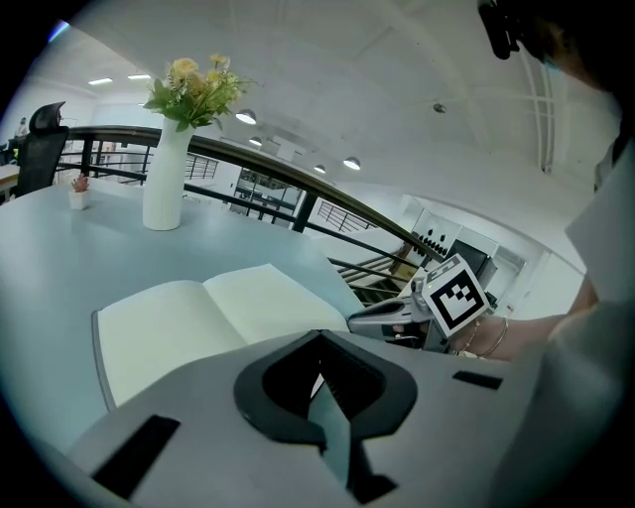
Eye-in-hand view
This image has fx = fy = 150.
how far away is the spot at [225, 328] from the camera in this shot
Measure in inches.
Close to 6.0 in.
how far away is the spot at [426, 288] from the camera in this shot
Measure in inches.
Close to 6.4 in.
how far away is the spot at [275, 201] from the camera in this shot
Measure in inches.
Close to 212.5 in.
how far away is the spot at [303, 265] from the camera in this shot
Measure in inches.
Close to 16.4 in.
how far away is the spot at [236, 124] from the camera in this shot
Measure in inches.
Close to 142.7 in.
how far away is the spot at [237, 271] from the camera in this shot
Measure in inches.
Close to 10.4 in.
